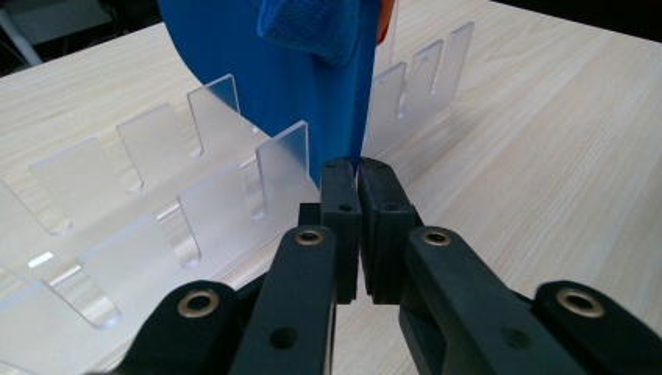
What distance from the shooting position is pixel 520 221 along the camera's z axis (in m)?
0.20

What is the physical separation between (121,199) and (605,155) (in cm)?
31.4

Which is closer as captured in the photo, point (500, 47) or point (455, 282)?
point (455, 282)

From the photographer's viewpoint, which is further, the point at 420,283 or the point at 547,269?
the point at 547,269

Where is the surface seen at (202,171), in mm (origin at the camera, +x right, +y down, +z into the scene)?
(-82, -11, 216)

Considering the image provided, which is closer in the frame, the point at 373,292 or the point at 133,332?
the point at 373,292

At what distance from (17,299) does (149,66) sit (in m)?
0.29

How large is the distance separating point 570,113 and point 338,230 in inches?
10.75

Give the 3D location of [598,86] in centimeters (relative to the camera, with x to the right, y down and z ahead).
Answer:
(23.1, -8.7, 29.0)

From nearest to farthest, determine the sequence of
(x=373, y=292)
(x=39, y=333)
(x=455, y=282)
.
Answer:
(x=455, y=282) < (x=373, y=292) < (x=39, y=333)

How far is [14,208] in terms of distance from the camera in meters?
0.15

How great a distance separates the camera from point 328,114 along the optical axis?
0.14 meters

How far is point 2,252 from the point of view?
0.16 metres

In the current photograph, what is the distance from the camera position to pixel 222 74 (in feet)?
0.65

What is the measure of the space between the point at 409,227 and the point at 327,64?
0.247ft

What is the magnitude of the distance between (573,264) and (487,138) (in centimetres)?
10.6

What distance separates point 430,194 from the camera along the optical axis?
0.22m

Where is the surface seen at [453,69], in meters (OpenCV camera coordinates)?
(0.089, -0.086, 0.246)

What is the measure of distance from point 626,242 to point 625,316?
0.18m

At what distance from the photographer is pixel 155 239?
13.4 cm

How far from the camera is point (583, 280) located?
17.5 cm

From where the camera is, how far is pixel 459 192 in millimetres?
217

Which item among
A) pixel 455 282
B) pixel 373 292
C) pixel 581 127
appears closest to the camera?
pixel 455 282
